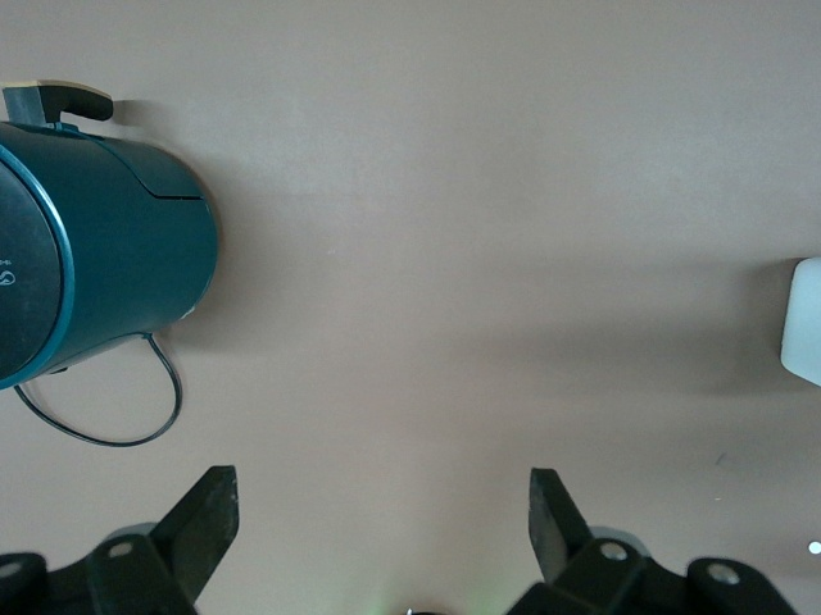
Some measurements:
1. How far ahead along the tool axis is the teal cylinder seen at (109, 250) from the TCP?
Approximately 24.4 centimetres
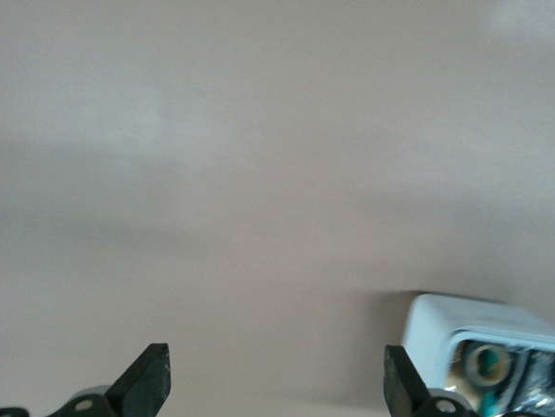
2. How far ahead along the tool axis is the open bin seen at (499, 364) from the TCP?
Approximately 18.9 centimetres
